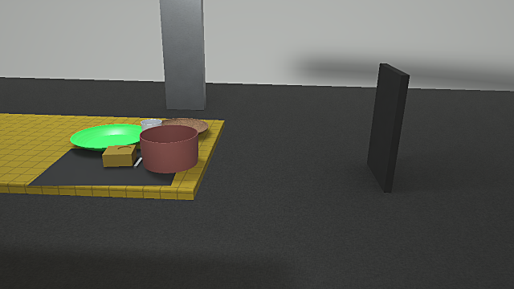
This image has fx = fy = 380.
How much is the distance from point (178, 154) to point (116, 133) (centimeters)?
43.8
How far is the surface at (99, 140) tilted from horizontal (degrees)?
2
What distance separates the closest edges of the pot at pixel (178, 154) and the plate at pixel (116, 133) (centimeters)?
7.5
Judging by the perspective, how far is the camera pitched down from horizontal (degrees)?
20
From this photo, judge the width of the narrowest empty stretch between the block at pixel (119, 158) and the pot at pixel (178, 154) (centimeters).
2.7
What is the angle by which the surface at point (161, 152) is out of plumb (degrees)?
1
